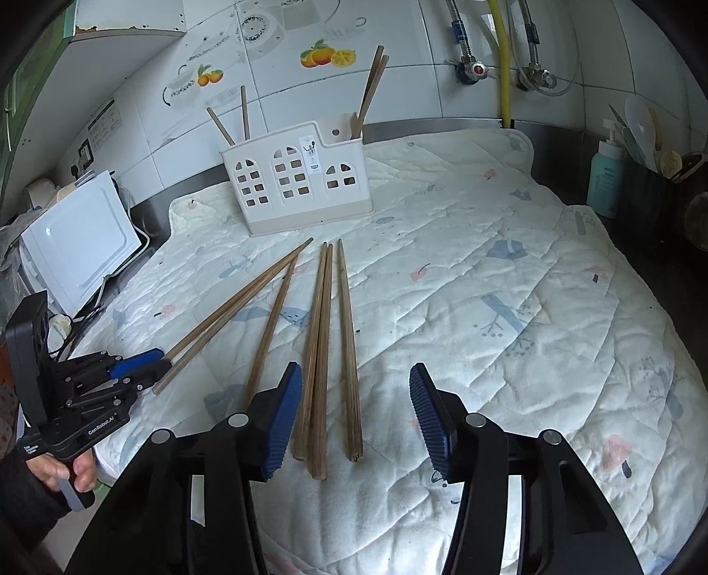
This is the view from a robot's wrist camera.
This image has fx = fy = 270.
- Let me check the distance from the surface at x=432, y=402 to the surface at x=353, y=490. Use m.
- 0.070 metres
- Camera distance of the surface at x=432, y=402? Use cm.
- 8.8 centimetres
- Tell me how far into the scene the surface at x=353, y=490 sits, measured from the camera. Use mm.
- 113 millimetres
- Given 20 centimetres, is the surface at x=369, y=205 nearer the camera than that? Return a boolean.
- false
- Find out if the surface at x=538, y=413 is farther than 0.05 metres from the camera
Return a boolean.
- true
